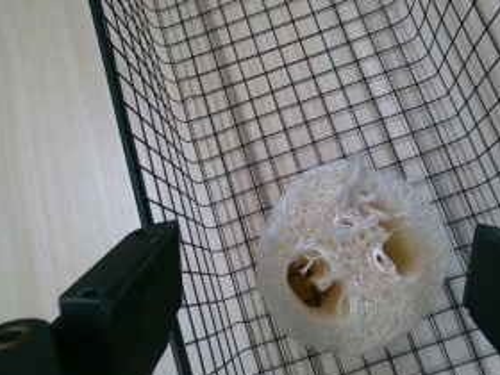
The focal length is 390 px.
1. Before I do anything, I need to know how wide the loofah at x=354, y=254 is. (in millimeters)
58
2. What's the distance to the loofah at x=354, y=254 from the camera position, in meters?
0.122
